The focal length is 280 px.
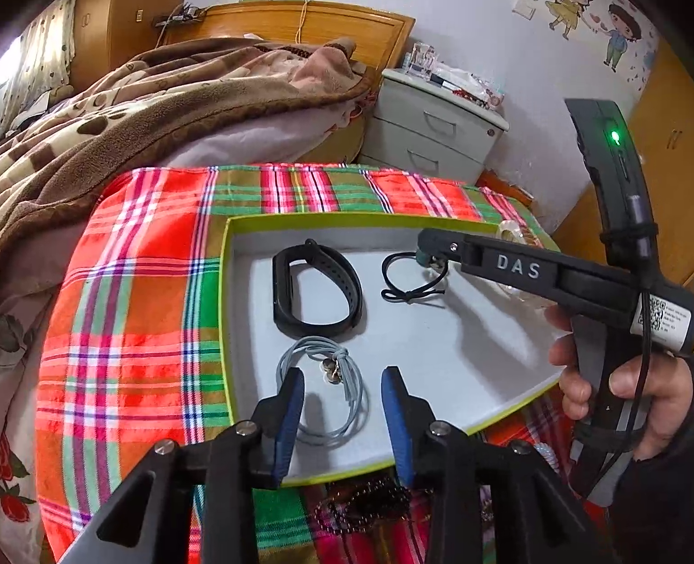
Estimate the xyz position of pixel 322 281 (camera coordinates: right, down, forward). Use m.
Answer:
(-0.016, 0.000, 0.183)

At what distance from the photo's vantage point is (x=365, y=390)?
0.142 meters

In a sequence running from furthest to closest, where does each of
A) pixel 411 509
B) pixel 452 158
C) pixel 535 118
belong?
pixel 535 118 → pixel 452 158 → pixel 411 509

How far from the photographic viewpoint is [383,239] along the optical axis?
0.210 meters

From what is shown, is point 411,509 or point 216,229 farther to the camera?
point 216,229

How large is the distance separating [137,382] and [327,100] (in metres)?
0.577

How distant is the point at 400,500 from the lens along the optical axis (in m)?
0.099

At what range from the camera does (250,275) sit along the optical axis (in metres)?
0.172

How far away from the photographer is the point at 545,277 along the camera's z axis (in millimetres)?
89

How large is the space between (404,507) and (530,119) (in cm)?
137.7

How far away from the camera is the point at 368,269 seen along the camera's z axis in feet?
0.650

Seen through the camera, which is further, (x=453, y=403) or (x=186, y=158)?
(x=186, y=158)

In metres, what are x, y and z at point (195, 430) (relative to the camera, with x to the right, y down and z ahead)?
(-0.074, 0.071, 0.107)

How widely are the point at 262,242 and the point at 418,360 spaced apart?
12.6 centimetres

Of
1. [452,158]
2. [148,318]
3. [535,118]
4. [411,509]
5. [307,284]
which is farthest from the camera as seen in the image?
[535,118]

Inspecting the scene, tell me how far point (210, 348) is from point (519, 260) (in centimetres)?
15.8

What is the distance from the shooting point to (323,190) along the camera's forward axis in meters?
0.245

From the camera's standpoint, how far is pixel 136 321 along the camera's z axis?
0.427ft

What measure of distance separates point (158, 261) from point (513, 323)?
0.913 ft

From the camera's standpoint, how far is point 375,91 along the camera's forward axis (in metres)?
0.702

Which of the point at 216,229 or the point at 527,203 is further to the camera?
the point at 527,203

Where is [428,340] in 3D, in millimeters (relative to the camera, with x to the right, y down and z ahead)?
(53, 37, 173)

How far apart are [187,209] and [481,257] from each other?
20.6 cm
